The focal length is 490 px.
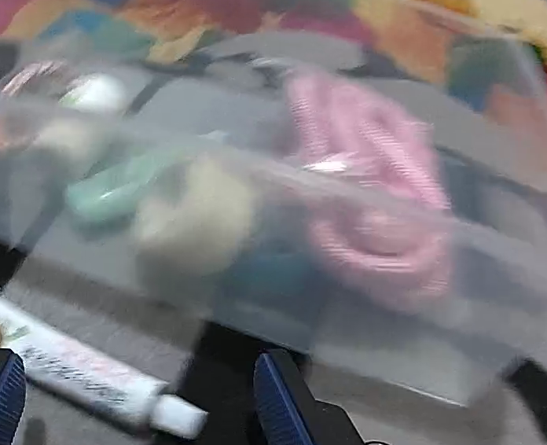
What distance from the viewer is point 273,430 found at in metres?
0.101

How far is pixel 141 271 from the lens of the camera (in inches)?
5.96

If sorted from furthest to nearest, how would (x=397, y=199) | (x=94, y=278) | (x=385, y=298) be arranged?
(x=94, y=278) > (x=385, y=298) > (x=397, y=199)

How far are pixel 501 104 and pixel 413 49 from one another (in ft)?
0.169

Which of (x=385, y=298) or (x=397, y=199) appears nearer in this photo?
(x=397, y=199)

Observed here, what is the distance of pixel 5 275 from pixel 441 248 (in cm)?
14.7

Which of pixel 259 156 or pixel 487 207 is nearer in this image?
pixel 259 156

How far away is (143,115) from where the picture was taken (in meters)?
0.237

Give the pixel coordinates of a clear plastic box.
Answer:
[421,340]

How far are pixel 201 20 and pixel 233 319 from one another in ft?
0.546

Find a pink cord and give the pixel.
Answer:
(374, 183)

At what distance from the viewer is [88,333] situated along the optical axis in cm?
14.9

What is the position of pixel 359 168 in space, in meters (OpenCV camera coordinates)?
(0.031, -0.019, 0.169)

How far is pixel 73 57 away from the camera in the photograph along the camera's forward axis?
0.271 m

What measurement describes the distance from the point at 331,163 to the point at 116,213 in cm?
7.5

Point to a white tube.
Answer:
[83,372]

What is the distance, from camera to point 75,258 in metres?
0.158

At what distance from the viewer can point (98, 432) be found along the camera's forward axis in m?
0.126

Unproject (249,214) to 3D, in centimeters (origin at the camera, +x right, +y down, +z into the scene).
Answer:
(-0.6, -0.2, 11.9)

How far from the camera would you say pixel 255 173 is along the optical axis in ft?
0.355
